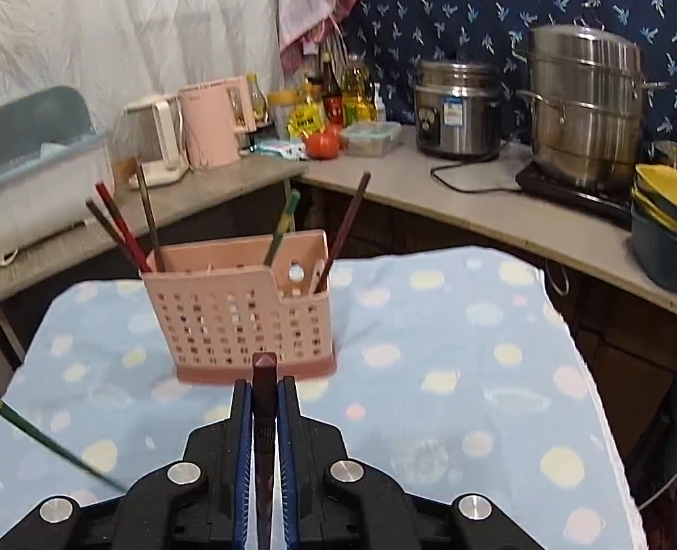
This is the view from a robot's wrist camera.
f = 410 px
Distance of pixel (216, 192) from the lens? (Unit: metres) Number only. 0.858
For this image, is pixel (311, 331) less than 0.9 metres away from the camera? yes
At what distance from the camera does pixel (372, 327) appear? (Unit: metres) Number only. 0.504
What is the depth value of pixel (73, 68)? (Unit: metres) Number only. 0.799
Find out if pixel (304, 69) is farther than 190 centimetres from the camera no
